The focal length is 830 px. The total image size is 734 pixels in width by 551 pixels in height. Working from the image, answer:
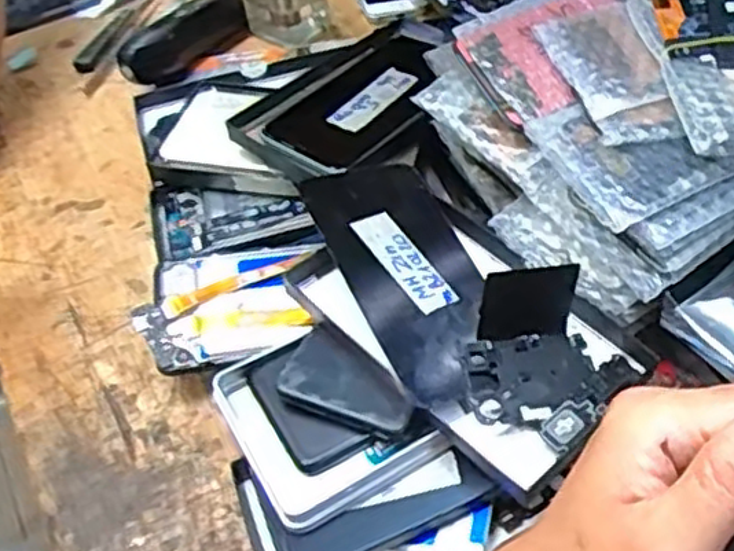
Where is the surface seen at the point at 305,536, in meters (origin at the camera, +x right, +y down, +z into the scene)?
(-0.025, 0.118, 0.397)

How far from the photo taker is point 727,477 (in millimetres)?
228

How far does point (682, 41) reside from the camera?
38.9 cm

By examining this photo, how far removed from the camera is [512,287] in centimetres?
40.7

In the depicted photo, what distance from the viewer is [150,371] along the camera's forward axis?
502 mm

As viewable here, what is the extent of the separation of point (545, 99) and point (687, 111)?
8.3 centimetres

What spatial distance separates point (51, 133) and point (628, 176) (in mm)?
448

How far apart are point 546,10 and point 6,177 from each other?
38.9cm

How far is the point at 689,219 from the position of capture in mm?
374

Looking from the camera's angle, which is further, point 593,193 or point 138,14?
point 138,14

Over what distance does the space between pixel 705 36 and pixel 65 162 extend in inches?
17.66

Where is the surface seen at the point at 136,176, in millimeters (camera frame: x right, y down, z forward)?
(-154, -70, 613)

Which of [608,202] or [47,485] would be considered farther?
[47,485]

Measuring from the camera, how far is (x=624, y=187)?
1.230 ft

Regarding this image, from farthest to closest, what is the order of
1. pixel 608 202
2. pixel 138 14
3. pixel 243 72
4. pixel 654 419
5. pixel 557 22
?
1. pixel 138 14
2. pixel 243 72
3. pixel 557 22
4. pixel 608 202
5. pixel 654 419

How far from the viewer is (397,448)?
1.361 feet

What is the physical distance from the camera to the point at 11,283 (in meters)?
0.561

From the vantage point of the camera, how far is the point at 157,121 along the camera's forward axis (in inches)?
24.80

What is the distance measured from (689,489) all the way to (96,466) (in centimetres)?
32.8

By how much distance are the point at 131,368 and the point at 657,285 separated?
0.977 feet

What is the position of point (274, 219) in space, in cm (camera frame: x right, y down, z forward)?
(-5.6, -3.7, 54.9)

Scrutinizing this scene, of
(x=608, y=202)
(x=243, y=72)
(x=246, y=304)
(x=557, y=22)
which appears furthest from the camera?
(x=243, y=72)

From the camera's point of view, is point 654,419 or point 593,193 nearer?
point 654,419
